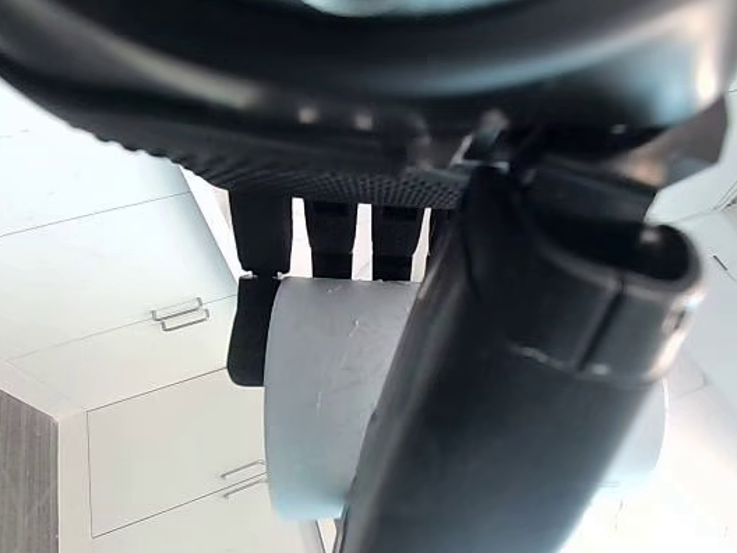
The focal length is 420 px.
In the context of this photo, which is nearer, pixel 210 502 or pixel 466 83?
pixel 466 83

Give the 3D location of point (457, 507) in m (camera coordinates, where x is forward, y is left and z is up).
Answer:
(0.060, -0.013, -0.034)

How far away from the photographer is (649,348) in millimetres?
48

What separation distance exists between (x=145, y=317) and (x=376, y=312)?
133.1cm

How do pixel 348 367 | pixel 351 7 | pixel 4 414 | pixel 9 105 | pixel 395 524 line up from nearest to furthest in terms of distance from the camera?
pixel 351 7 → pixel 395 524 → pixel 348 367 → pixel 9 105 → pixel 4 414

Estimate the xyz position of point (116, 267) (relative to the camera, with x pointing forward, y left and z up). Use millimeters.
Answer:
(1105, 619, 20)

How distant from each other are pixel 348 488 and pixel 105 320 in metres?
1.347

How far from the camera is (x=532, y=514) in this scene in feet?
0.192

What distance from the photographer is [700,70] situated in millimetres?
49

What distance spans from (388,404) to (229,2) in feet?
0.183

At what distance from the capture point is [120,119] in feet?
0.181

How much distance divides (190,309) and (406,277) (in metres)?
1.296

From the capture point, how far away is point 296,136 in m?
0.053

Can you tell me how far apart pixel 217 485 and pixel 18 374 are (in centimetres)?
65.5

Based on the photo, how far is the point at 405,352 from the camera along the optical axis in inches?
2.57

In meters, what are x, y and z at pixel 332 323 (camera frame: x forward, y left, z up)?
(0.106, 0.009, -0.012)

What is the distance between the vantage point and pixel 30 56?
0.163 ft

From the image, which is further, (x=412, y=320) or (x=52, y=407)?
(x=52, y=407)

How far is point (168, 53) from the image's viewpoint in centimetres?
4.7

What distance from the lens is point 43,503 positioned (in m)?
1.279

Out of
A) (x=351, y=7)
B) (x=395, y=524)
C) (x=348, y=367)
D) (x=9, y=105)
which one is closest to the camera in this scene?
(x=351, y=7)

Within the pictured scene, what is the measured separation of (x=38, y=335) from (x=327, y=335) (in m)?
1.396

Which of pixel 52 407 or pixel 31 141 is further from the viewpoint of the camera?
pixel 52 407
